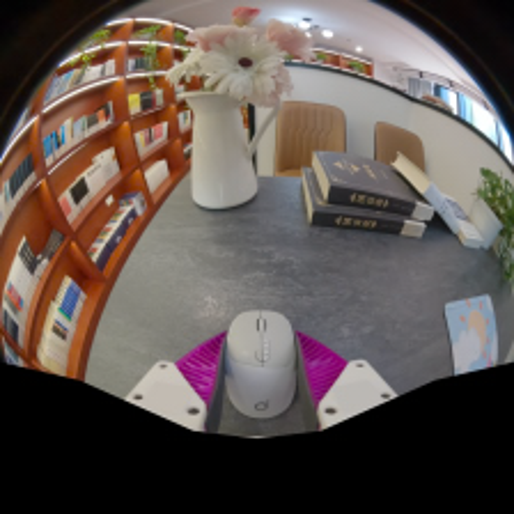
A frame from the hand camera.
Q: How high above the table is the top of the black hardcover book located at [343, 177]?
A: It reaches 69mm.
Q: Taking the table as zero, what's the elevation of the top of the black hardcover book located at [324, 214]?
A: Its top is 34mm up.
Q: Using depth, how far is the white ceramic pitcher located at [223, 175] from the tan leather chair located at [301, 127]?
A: Close to 925mm.
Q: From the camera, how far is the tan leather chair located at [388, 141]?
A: It's roughly 697mm from the lens.
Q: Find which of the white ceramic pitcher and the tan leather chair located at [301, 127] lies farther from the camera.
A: The tan leather chair is further.
